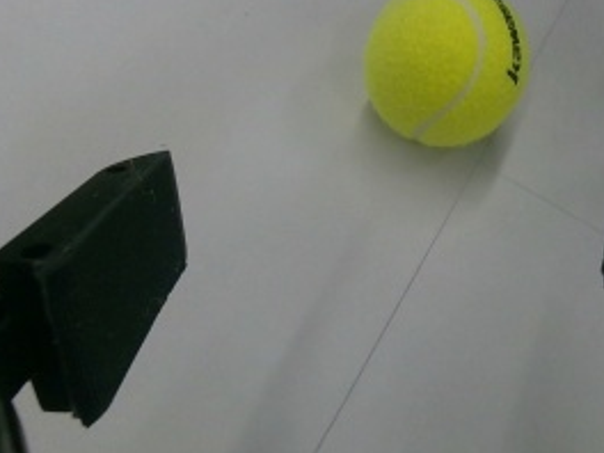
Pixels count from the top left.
Query: From this vantage point, how far off is the point at x=486, y=181 in inches? Number only.
Result: 8.5
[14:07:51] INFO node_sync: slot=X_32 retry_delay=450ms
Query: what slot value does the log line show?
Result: the log line shows the slot as X_32.
Query: How far would I have to move to get from the ball located at x=447, y=58 to the point at x=353, y=401 in a straight line in inches? Number only.
Result: 5.0
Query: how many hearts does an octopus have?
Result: an octopus has three hearts.
Query: Tell me the distance from the viewpoint to the point at x=346, y=330. Give it in inches. Number only.
Result: 7.3
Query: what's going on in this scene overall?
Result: a bright yellow-green tennis ball sits on a plain pale surface with thin lines running across it. a dark gripper finger pokes in from the left side, and it isn't touching the ball.
Query: The ball located at x=447, y=58 nearer to the lens than the point at x=284, y=152? Reply YES or NO.
Result: YES
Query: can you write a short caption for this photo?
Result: tennis ball near a dark gripper finger
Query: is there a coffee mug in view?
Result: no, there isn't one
